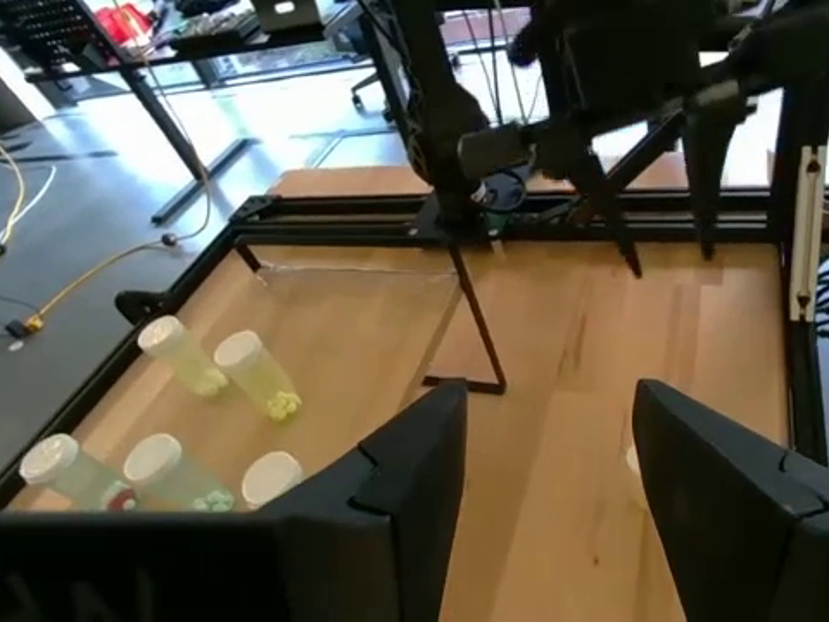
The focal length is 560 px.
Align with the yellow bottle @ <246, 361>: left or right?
left
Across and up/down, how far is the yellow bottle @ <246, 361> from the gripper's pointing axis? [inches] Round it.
left 6 inches / down 3 inches
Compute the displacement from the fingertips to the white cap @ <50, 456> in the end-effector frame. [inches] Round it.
left 10 inches / down 5 inches / forward 6 inches
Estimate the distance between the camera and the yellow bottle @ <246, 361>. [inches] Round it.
13 inches
